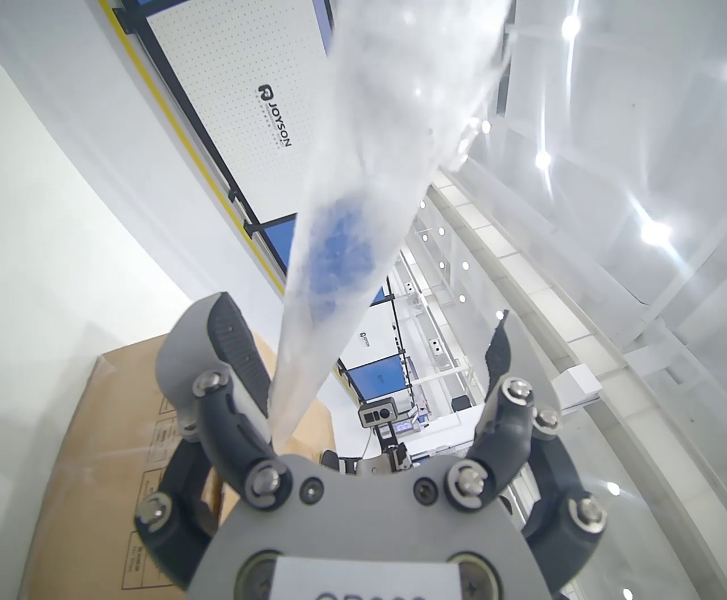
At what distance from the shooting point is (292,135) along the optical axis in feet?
6.345

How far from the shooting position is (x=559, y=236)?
5417 mm

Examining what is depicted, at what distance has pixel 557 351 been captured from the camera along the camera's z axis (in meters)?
5.982

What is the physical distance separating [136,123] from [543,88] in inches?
249.76

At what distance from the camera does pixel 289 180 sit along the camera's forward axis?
2.154 m

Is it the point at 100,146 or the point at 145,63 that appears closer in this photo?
the point at 100,146

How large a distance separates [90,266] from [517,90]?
733.6 centimetres

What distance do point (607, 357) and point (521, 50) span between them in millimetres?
6166

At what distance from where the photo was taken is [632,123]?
3.577 m

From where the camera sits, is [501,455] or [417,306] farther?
[417,306]

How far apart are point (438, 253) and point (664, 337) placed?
5.941 metres

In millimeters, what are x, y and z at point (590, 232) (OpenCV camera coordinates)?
(4086, -1266, 4841)

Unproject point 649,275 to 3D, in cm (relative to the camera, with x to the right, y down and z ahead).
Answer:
(448.8, -40.5, 406.5)

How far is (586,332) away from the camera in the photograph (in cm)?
535.7

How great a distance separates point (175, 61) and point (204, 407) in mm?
2316

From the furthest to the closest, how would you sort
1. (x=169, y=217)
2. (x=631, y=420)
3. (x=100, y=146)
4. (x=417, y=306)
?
(x=417, y=306)
(x=631, y=420)
(x=169, y=217)
(x=100, y=146)

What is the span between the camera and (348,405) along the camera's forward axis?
4.128 meters

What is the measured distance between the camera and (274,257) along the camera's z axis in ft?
8.816

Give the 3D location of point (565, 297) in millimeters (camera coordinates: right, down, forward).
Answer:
(4169, -66, 5672)

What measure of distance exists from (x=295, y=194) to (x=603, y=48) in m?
5.109

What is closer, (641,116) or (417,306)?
(641,116)

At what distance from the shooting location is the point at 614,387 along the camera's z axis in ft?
15.597

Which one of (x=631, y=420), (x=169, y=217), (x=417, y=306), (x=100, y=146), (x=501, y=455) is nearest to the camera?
(x=501, y=455)
